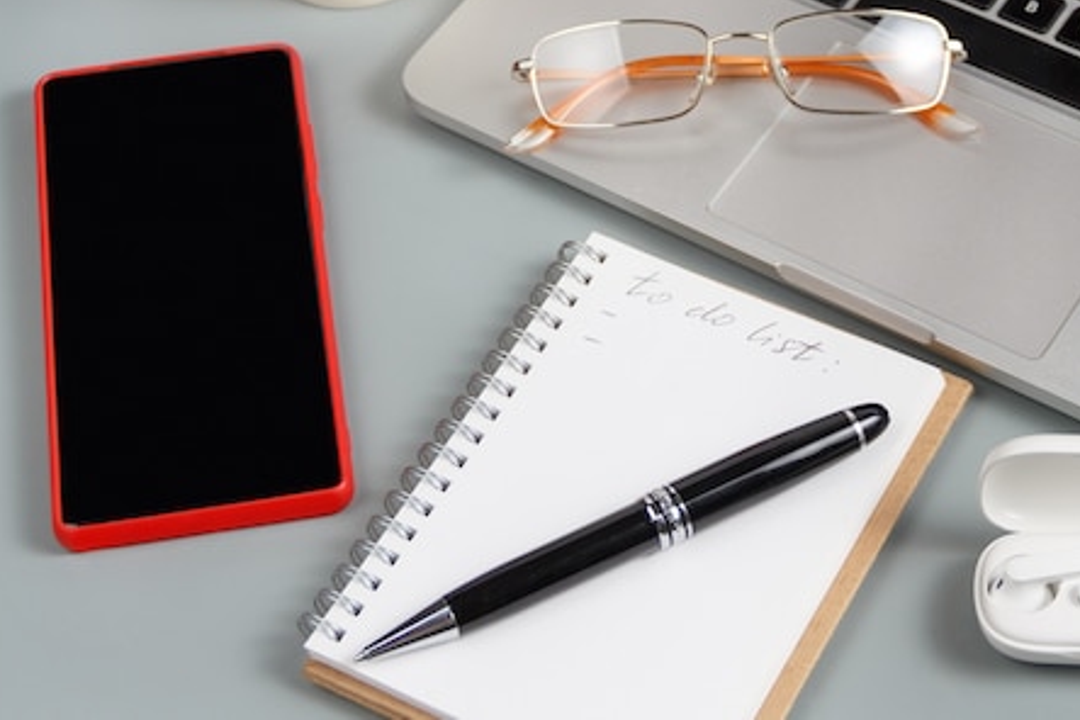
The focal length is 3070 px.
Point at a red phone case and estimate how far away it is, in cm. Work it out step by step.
Position in the image: (327, 327)
Edges: (181, 54), (205, 531)
Span in the image = sqrt((205 - 181)**2 + (531 - 54)**2) = 478 px
True span ~ 12.6 cm
Depth = focal length * true span / span in the image = 3070 * 12.6 / 478 = 80.9 cm
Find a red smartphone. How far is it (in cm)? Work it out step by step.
Position in the image: (183, 297)
Edges: (173, 59), (198, 531)
Span in the image = sqrt((198 - 173)**2 + (531 - 59)**2) = 473 px
True span ~ 13.0 cm
Depth = focal length * true span / span in the image = 3070 * 13.0 / 473 = 84.4 cm
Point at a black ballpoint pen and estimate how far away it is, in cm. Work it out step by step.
Position in the image: (645, 521)
Edges: (358, 657), (884, 409)
Span in the image = sqrt((884 - 358)**2 + (657 - 409)**2) = 582 px
True span ~ 15.1 cm
Depth = focal length * true span / span in the image = 3070 * 15.1 / 582 = 79.7 cm
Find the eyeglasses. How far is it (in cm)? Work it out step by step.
Position in the image: (694, 64)
Edges: (519, 79), (962, 59)
Span in the image = sqrt((962 - 519)**2 + (79 - 59)**2) = 443 px
True span ~ 13.0 cm
Depth = focal length * true span / span in the image = 3070 * 13.0 / 443 = 90.1 cm
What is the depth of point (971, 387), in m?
0.837
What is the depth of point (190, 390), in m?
0.821
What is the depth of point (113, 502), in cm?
80.5
